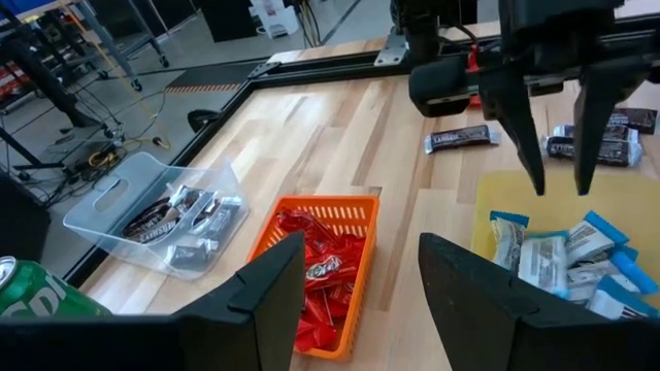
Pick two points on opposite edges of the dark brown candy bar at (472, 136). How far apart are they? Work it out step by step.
Actual span: about 9.4 cm
Endpoints: (424, 143), (499, 133)
Span in the image = sqrt((499 - 424)^2 + (143 - 133)^2) = 76 px
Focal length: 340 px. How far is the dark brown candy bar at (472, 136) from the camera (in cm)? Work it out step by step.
Depth = focal length * actual span / span in the image = 340 * 9.4 / 76 = 42.1 cm
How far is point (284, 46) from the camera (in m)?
3.640
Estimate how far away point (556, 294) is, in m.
0.238
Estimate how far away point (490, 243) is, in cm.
29.2
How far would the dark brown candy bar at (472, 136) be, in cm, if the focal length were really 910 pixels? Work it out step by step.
Depth = focal length * actual span / span in the image = 910 * 9.4 / 76 = 112.6 cm
